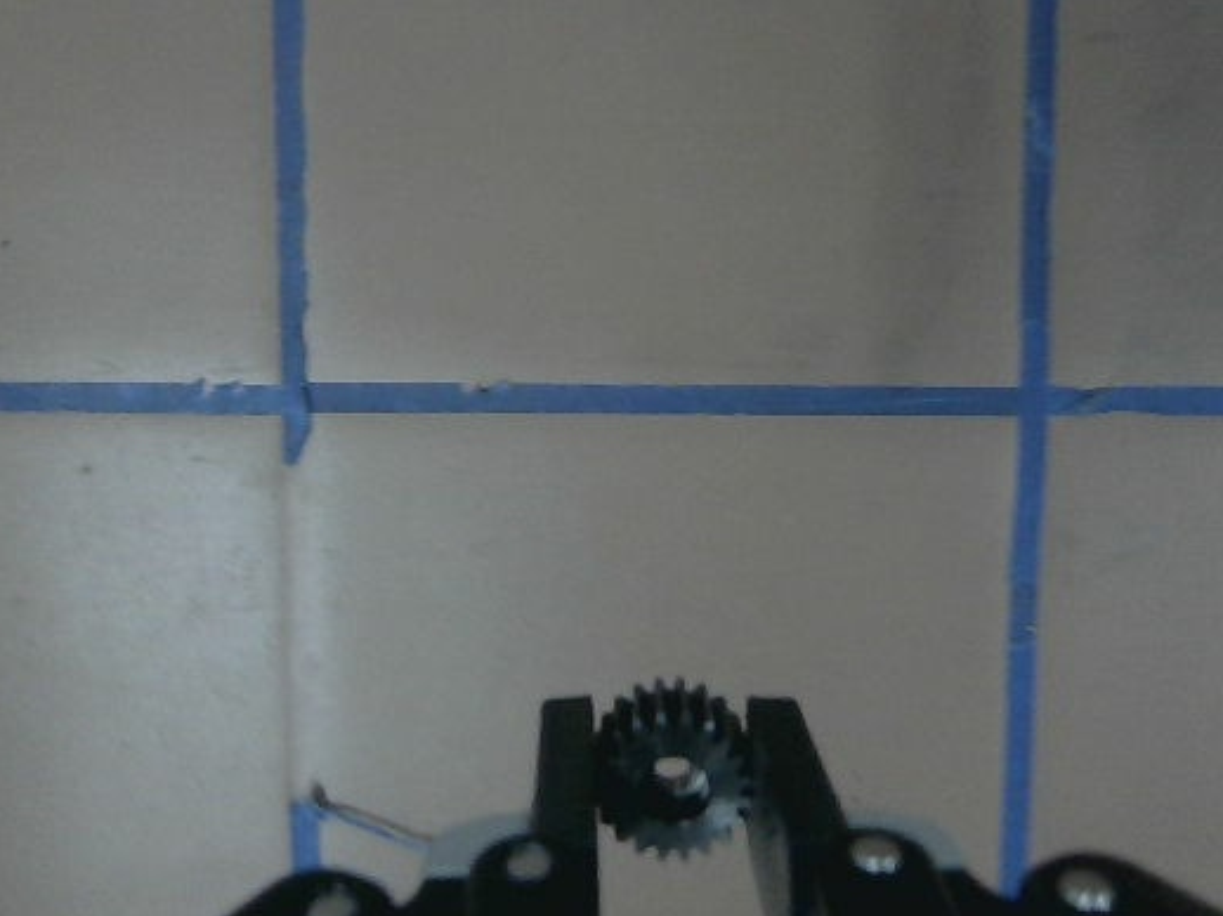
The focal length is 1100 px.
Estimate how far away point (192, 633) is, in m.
0.373
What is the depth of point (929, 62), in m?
0.357
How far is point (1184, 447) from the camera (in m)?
0.372
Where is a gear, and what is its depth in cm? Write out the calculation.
Location: (674, 749)
Opposite edges: (668, 687), (678, 852)
Size in the image = √((678 − 668)² + (852 − 687)²) = 165 px
Actual size ≈ 2.2 cm
Distance = focal length × actual size / size in the image = 1100 × 2.2 / 165 = 14.7 cm
